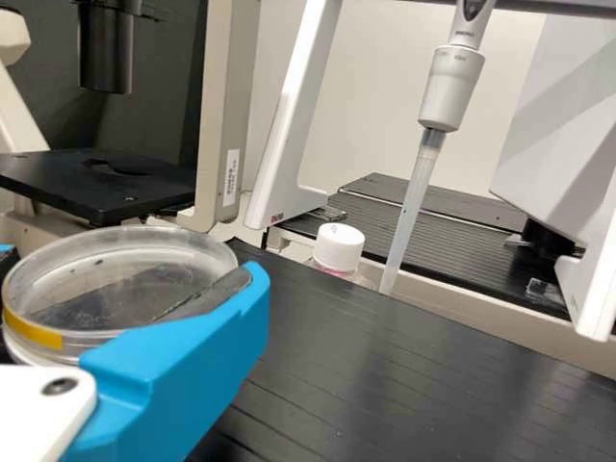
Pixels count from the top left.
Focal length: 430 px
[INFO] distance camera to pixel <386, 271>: 36.3cm
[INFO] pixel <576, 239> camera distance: 34.9cm
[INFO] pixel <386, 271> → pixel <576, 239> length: 15.2cm
